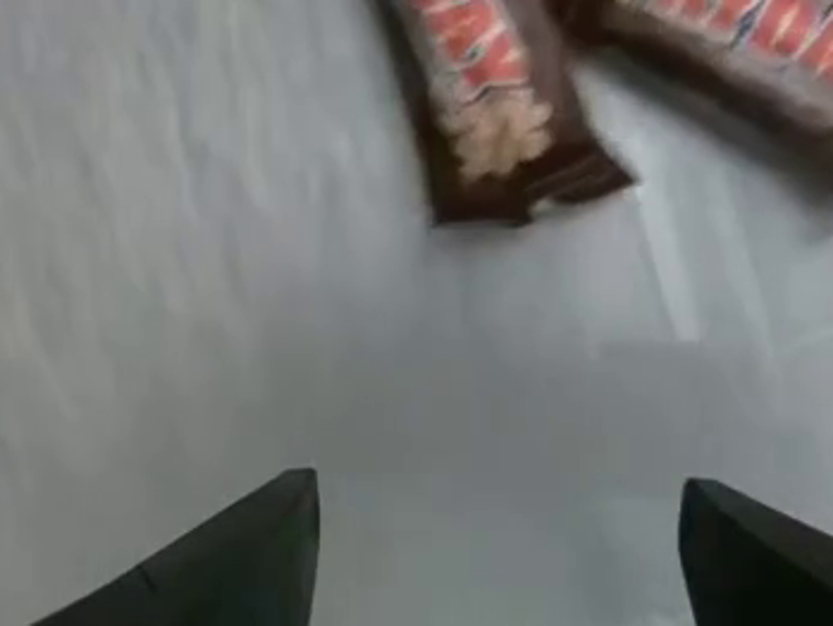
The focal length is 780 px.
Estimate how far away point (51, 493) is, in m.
0.180
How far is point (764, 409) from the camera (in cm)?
16.5
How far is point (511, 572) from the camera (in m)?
0.173
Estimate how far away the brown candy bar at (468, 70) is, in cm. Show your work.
Physical span: about 3.1 cm
Edges: (404, 91), (561, 42)
Span in the image = sqrt((561 - 404)^2 + (91 - 42)^2) = 164 px
Distance from the camera = focal length * physical span / span in the image = 780 * 3.1 / 164 = 14.7 cm
